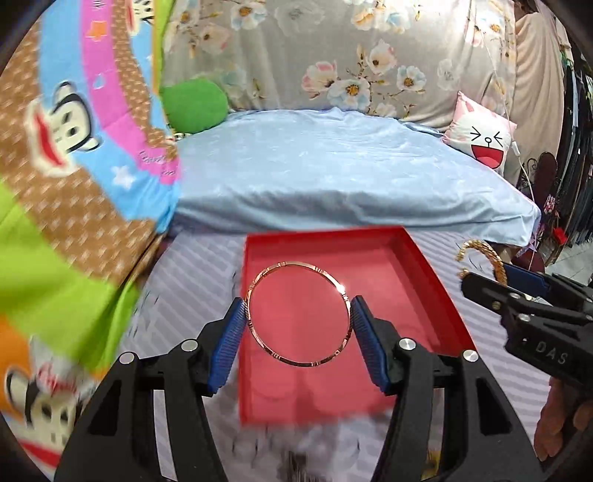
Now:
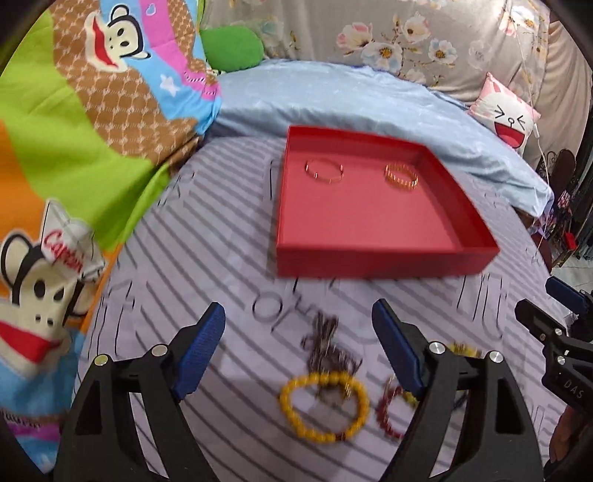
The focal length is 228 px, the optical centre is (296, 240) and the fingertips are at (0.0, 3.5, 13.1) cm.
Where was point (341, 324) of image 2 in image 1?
[314, 456]
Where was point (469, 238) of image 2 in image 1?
[444, 330]
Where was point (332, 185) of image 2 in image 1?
[297, 298]
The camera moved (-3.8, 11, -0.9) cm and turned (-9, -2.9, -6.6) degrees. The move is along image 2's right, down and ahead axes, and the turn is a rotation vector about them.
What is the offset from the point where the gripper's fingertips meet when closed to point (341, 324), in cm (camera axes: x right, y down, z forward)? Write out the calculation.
In image 1: (314, 456)
Lens distortion: too large to triangulate
Depth by eye ≈ 17.9 cm
Right of the camera ≈ 3.8 cm
Down from the camera ≈ 7.0 cm
Offset = (right, down, depth) - fingertips = (3.8, 7.0, 17.9) - (0.0, 3.5, 13.1) = (3.8, 3.5, 4.8) cm
Between the fingers? no
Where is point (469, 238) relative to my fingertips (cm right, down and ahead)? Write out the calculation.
In image 1: (444, 330)
Lens distortion: too large to triangulate
Depth by eye ≈ 22.8 cm
Right of the camera ≈ 21.8 cm
Down from the camera ≈ -0.3 cm
Offset = (right, down, depth) - fingertips = (21.8, -0.3, 22.8) - (0.0, 3.5, 13.1) = (21.8, -3.8, 9.7) cm
Between the fingers? no
